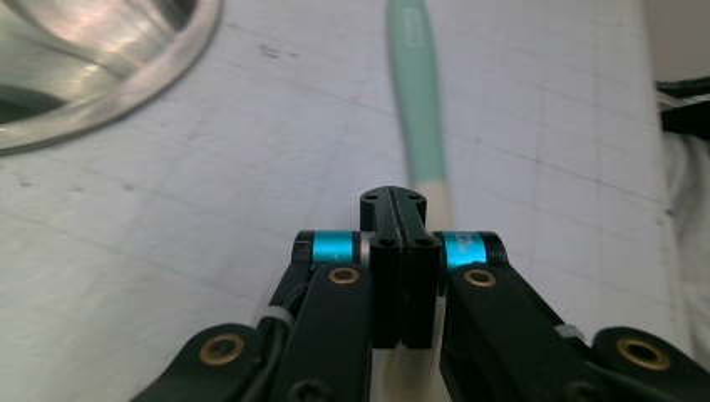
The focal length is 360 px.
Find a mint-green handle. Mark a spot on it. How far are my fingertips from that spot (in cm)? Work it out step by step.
Where the fingertips would meet: pixel (386, 225), depth: about 11.4 cm
Mint-green handle: pixel (412, 54), depth: about 15.0 cm
Ahead = object depth - fingertip depth = 15.0 - 11.4 = 3.6 cm
Right of the fingertips: about 1.4 cm
Down from the fingertips: about -6.8 cm
Straight-line distance = sqrt(ahead^2 + right^2 + down^2) = sqrt(3.6^2 + 1.4^2 + (-6.8)^2) = 7.8 cm
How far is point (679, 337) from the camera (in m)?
0.11
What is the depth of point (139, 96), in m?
0.12
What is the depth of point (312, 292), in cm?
6.5
